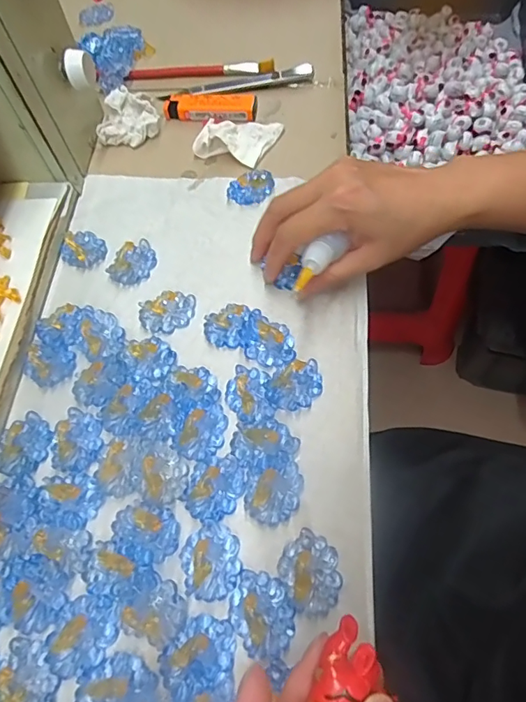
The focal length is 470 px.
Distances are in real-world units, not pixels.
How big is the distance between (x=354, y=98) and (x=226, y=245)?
1.690 feet

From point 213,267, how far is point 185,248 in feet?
0.10

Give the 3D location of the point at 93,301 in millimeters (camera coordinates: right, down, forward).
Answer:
(-119, -35, 332)

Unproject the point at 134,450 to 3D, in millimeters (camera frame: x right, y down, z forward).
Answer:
(-74, 58, 273)

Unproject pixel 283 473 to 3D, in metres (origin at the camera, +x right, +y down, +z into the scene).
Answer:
(0.011, 0.067, 0.259)

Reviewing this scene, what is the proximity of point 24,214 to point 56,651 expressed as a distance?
11.23 inches

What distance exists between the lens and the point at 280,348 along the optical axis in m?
0.30

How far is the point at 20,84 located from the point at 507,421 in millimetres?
1020

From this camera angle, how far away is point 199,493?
25.8 centimetres

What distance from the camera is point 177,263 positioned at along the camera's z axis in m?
0.34

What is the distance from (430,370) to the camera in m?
1.05

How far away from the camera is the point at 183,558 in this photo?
24.6 cm

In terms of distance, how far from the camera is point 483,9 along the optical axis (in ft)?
2.76

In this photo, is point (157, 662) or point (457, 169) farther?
point (457, 169)

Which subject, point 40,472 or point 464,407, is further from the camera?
point 464,407

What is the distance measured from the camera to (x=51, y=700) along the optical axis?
22.3cm

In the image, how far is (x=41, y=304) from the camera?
1.073 feet

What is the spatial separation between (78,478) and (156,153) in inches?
10.93

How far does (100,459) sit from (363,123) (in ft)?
2.08

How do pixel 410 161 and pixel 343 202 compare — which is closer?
pixel 343 202

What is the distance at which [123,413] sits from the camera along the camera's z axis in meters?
0.29

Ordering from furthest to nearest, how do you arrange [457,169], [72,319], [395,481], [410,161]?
1. [410,161]
2. [395,481]
3. [72,319]
4. [457,169]

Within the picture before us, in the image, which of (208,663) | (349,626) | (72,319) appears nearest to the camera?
(349,626)
